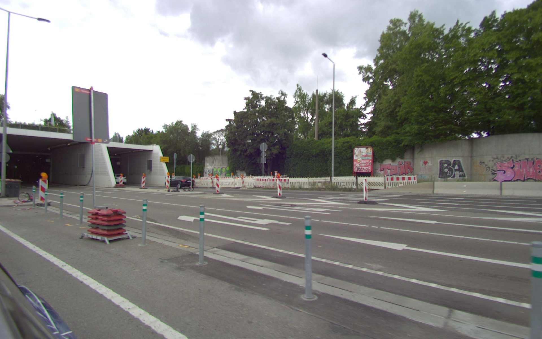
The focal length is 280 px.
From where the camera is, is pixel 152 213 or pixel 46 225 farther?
pixel 152 213

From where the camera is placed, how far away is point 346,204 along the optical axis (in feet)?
43.4

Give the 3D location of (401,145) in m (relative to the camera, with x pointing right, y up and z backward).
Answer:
(12.70, 2.09, -26.45)

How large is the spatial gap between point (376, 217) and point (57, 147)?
44.4m

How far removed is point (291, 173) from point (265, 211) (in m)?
23.9

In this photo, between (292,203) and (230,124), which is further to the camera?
(230,124)

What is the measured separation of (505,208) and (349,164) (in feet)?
63.6

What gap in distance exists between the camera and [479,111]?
24560mm

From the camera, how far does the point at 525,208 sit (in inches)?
442

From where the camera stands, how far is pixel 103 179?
31.4 metres

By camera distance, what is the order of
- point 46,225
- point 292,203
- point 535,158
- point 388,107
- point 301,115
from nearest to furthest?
point 46,225
point 292,203
point 535,158
point 388,107
point 301,115

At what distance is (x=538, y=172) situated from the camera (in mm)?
20295

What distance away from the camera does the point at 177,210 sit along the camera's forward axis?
11781mm

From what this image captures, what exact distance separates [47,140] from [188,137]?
78.3ft

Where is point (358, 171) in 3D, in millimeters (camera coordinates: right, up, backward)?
(9629, -255, -29528)

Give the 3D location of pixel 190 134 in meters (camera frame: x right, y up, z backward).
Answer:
(-15.60, 6.89, -57.91)

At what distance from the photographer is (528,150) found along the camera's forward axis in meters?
20.5

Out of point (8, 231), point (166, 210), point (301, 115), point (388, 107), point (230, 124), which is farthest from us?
point (301, 115)

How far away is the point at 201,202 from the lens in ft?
49.2

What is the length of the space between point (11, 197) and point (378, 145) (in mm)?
29538

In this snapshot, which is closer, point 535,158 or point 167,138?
point 535,158

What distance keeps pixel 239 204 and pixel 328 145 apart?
2064 cm

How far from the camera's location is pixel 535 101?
19050 mm
